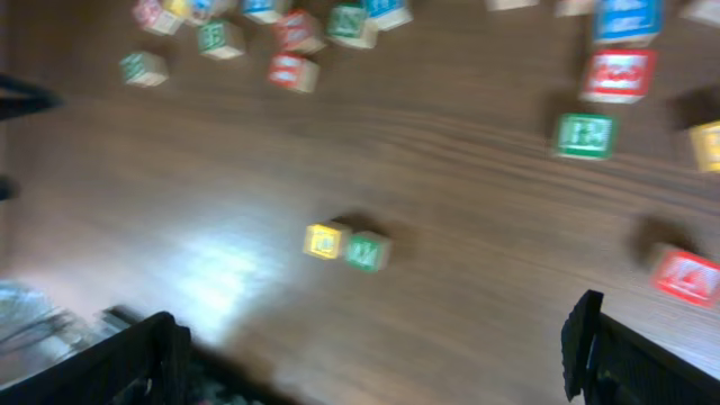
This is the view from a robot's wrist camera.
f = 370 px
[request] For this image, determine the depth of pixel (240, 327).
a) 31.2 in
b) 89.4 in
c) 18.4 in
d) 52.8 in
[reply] c
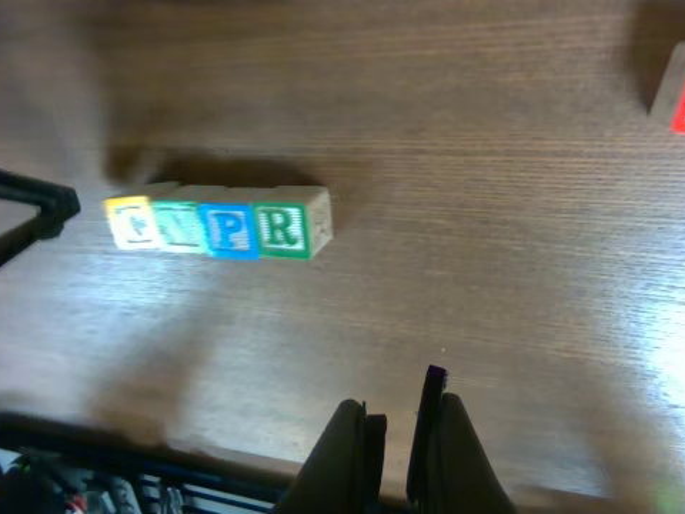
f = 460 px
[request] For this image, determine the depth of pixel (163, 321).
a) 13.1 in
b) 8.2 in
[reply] a
